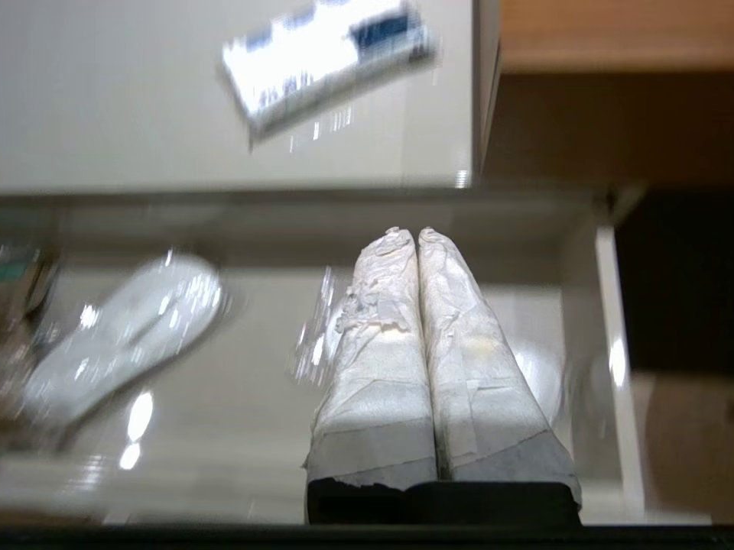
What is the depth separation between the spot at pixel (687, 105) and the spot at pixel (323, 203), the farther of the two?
186mm
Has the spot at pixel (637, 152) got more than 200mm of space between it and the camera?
Yes
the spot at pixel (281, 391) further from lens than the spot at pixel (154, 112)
Yes
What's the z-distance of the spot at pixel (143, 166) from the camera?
492mm
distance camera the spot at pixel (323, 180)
465mm
